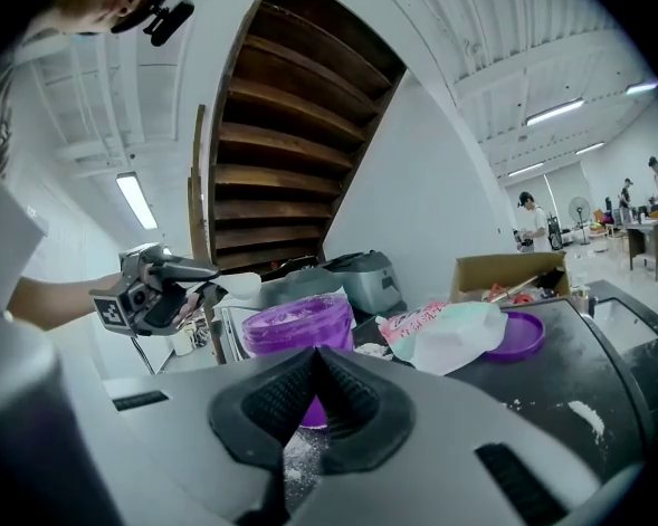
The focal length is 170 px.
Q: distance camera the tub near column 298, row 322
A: About 7.1 in
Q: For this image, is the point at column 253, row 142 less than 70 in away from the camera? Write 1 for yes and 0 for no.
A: 1
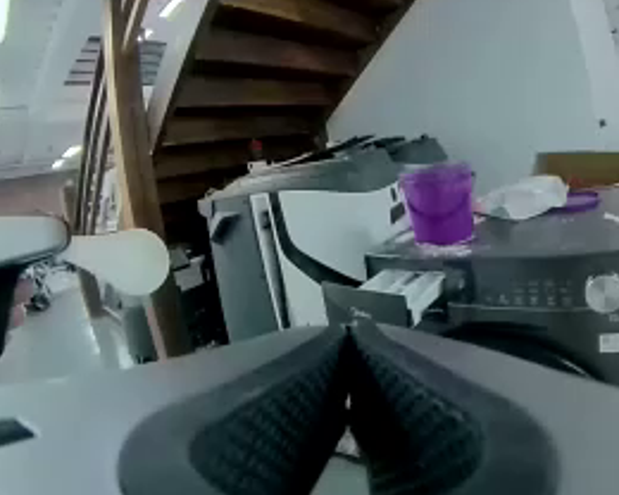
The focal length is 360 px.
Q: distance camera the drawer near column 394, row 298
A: About 26.0 in
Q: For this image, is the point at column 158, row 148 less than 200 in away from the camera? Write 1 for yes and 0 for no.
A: 1
